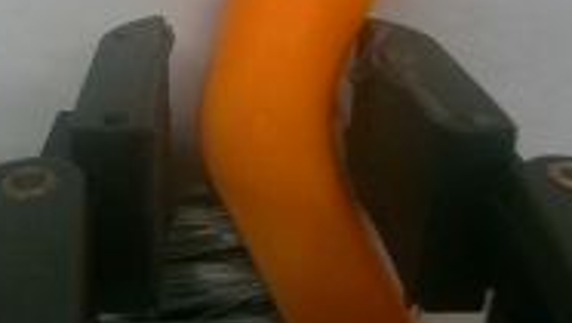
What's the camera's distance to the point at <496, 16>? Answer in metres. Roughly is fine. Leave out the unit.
0.11
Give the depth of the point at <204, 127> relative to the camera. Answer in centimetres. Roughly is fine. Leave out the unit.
9
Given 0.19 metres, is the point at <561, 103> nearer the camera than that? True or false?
True.
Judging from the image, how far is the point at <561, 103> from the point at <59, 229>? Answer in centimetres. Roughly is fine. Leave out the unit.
9
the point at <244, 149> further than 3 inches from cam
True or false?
True.
